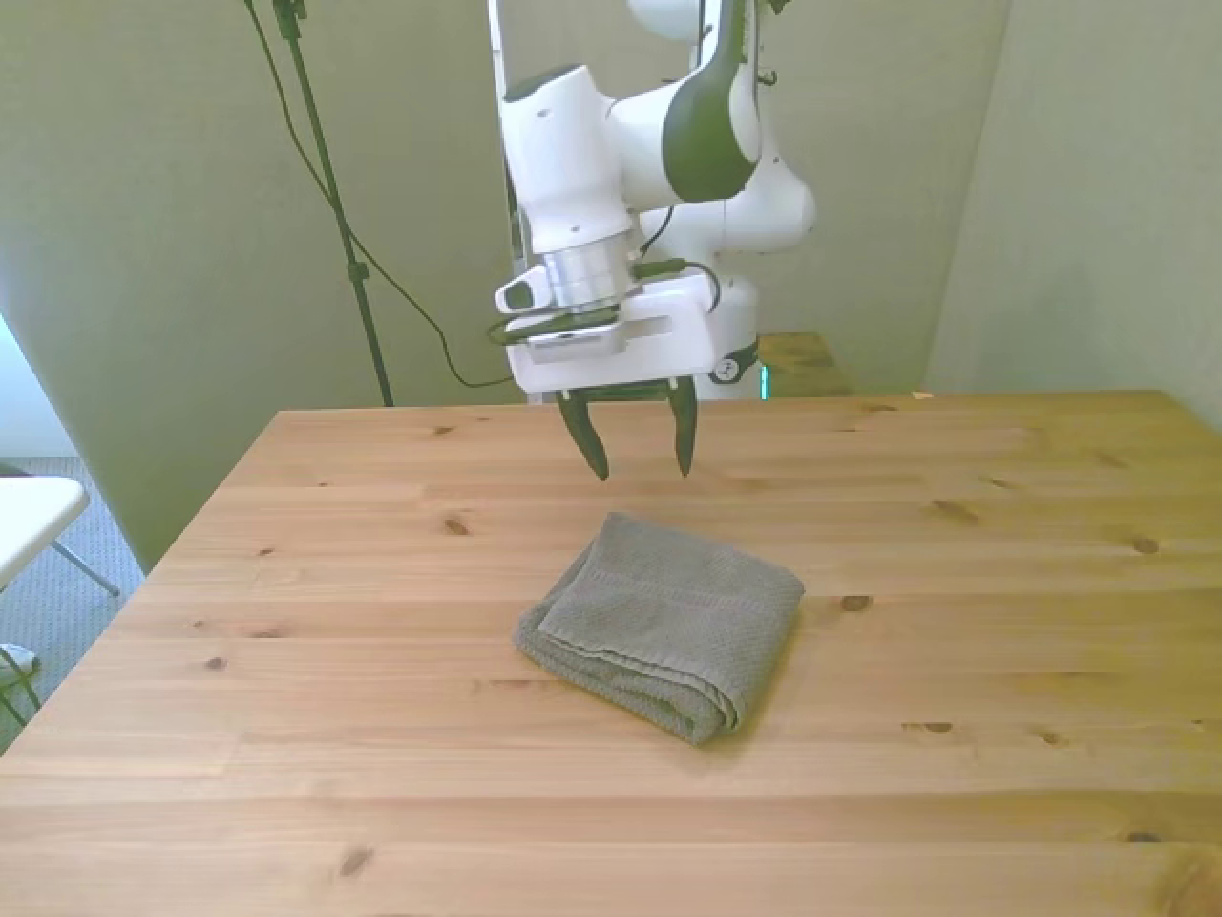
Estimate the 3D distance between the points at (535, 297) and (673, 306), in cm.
12.0
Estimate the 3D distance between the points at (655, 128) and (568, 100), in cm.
7.8
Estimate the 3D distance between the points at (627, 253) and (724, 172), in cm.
10.1
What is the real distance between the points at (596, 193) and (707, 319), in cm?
13.6
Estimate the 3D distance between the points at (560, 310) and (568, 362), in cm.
4.7
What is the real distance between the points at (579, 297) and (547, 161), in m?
0.11
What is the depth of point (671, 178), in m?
0.62
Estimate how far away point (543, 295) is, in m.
0.63
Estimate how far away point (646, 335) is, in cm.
63.5
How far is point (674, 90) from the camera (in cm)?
60.4
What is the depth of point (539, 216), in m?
0.60
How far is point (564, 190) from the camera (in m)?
0.58
